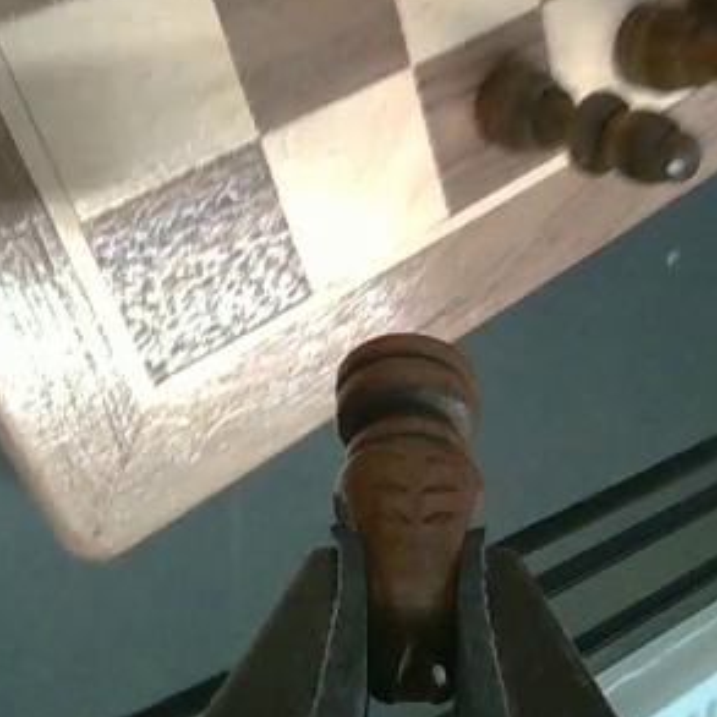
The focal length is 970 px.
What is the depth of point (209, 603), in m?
0.20
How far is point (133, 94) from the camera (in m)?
0.14
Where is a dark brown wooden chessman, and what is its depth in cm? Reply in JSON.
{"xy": [529, 111], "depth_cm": 16.6}
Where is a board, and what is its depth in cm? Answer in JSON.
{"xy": [138, 50], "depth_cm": 13.6}
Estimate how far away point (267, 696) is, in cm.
6.3
